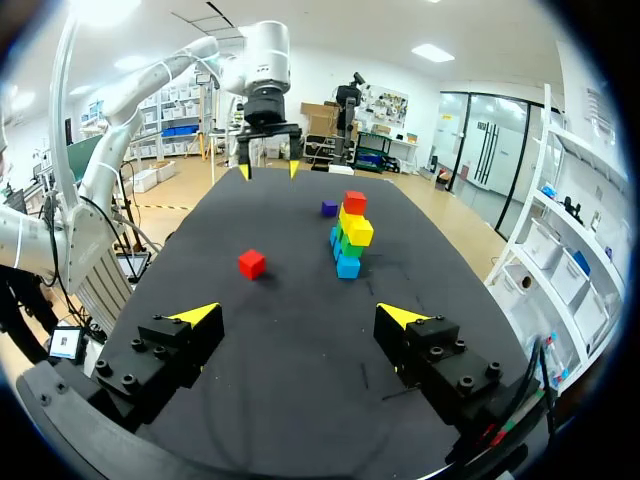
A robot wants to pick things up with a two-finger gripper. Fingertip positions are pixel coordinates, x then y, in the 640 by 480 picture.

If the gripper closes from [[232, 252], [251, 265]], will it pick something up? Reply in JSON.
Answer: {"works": false, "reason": "finger_hits_object"}

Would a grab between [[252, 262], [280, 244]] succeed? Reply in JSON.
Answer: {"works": false, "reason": "finger_hits_object"}

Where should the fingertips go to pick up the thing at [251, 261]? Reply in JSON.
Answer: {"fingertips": [[235, 260], [267, 278]]}

